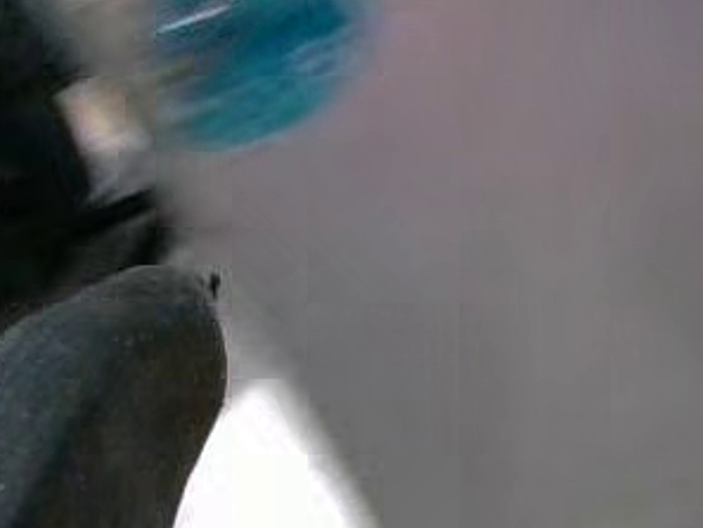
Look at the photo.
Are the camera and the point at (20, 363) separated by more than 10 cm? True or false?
false

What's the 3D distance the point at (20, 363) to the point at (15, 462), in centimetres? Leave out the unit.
1.0

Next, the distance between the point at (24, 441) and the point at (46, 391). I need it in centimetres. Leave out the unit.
0.5

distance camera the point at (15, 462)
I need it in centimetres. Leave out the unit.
6.6

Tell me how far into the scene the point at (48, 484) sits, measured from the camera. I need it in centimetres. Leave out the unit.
6.6

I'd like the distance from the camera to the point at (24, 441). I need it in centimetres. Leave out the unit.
6.7

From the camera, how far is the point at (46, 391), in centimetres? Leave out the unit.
7.1

